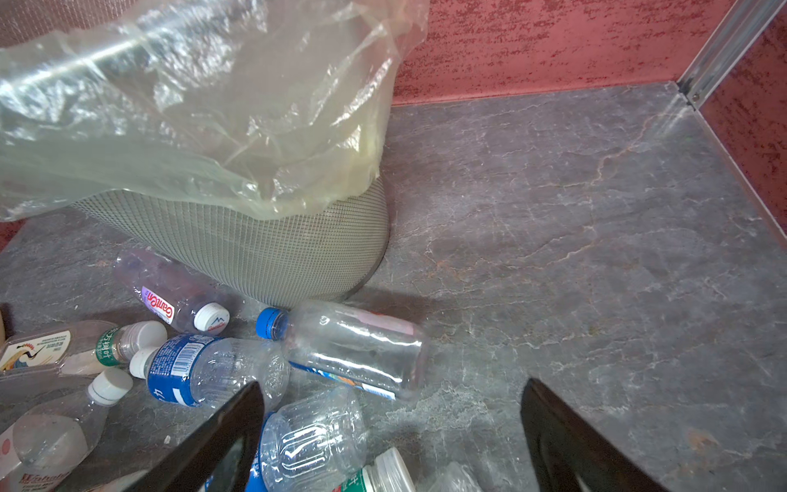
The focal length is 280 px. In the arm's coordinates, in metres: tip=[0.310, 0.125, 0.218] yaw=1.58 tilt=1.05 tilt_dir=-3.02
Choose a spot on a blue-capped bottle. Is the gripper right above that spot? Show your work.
Blue-capped bottle: pixel (349, 345)
Where the gripper would land: (427, 416)
Gap right in the picture ≈ -0.064 m
Gap up in the picture ≈ 0.053 m
Picture right, in the arm's axes = (cos(yaw), sin(yaw)) = (cos(1.58), sin(1.58)) = (-0.009, 1.000)
Picture up, in the arm's axes = (-sin(yaw), cos(yaw)) = (-1.000, -0.009)
Move = gap right · picture right + gap up · picture up = -0.064 · (-0.009, 1.000) + 0.053 · (-1.000, -0.009) = (-0.052, -0.064) m
New position = tip + move = (0.310, 0.125) + (-0.052, -0.064) = (0.258, 0.061) m
Distance to move = √((-0.052)² + (-0.064)²) = 0.082 m
Lined up (within 0.02 m)? 0.082 ≥ 0.02, so no
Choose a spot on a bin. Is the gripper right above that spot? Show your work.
Bin: pixel (273, 255)
Where the gripper would land: (427, 416)
Gap right in the picture ≈ -0.111 m
Gap up in the picture ≈ 0.107 m
Picture right, in the arm's axes = (cos(yaw), sin(yaw)) = (cos(1.58), sin(1.58)) = (-0.009, 1.000)
Picture up, in the arm's axes = (-sin(yaw), cos(yaw)) = (-1.000, -0.009)
Move = gap right · picture right + gap up · picture up = -0.111 · (-0.009, 1.000) + 0.107 · (-1.000, -0.009) = (-0.106, -0.112) m
New position = tip + move = (0.310, 0.125) + (-0.106, -0.112) = (0.204, 0.013) m
Distance to move = √((-0.106)² + (-0.112)²) = 0.154 m
Lined up (within 0.02 m)? 0.154 ≥ 0.02, so no
